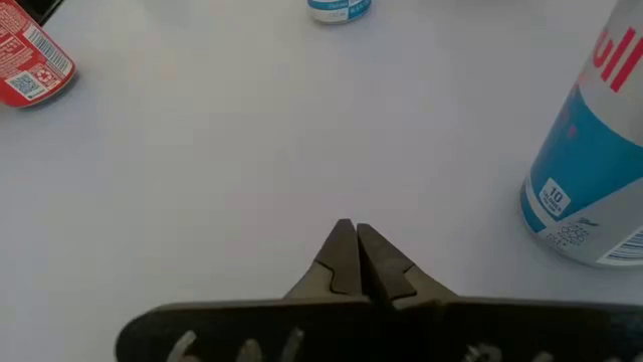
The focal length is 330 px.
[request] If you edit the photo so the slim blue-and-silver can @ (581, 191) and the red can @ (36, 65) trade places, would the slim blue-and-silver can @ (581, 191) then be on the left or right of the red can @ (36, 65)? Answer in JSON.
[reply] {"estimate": "left"}
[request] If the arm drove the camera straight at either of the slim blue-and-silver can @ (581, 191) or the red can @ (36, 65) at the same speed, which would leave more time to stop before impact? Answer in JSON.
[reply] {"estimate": "the red can"}
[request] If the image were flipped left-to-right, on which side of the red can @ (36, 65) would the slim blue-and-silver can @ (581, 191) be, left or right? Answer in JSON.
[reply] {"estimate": "left"}
